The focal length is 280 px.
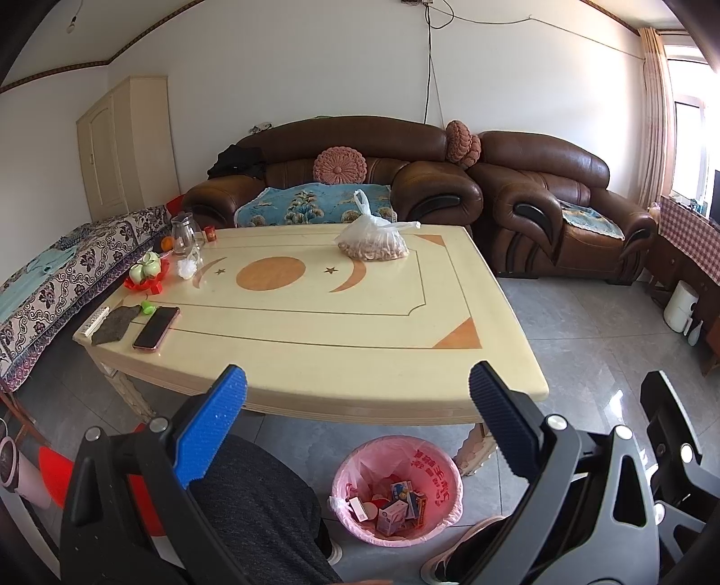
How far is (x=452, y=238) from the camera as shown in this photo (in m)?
0.928

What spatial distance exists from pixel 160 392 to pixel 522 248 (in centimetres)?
200.8

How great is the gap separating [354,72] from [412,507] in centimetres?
252.3

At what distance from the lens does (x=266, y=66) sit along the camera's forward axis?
1.673m

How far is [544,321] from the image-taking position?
119.7 centimetres

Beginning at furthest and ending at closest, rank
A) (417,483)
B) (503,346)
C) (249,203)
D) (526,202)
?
(249,203) > (526,202) > (417,483) > (503,346)

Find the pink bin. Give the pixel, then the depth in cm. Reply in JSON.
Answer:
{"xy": [396, 488], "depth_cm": 57.8}

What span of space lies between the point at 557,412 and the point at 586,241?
1088 mm

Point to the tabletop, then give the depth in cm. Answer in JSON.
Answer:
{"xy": [314, 324], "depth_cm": 57.1}

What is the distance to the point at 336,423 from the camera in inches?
33.33

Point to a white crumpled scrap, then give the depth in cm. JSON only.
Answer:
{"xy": [185, 268], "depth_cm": 73.0}

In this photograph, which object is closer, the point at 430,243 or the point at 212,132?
the point at 430,243

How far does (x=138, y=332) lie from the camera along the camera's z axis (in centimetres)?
54.3

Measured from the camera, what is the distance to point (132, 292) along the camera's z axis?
70.6cm

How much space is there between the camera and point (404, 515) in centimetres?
50.3

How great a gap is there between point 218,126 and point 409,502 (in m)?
2.890

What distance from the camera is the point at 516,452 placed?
7.2 cm

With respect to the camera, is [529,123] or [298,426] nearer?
[298,426]

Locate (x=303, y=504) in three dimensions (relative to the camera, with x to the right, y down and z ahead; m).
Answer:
(-0.101, 0.379, 0.372)

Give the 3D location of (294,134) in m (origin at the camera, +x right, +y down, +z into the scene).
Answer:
(-0.491, -1.158, 1.802)
